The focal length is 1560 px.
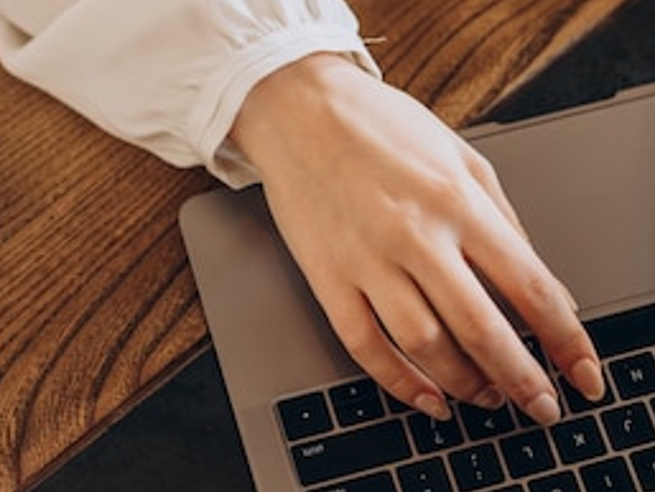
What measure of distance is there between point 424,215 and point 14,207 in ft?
0.64

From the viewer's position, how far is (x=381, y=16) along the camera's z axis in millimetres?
760

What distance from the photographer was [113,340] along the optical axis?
704 mm

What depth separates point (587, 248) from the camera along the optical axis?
0.69 m

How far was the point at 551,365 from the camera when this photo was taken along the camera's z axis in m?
0.66

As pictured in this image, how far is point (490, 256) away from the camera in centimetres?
66

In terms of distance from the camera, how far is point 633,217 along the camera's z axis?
2.28 feet

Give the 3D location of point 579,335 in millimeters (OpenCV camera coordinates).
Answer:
(104, 37, 643)

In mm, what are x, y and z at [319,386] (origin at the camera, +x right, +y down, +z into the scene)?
(-3, 59, 670)

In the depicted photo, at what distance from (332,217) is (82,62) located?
0.14 metres

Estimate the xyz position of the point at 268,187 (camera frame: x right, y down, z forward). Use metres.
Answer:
(-0.03, -0.03, 0.70)

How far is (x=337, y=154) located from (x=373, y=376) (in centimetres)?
10

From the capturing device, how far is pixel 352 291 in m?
0.67

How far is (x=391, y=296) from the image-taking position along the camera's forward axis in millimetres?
659

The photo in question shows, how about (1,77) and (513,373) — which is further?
(1,77)

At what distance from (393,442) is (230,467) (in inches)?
2.8

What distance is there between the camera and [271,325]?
687 mm

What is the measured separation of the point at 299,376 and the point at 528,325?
10 centimetres

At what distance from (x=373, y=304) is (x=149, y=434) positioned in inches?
4.4
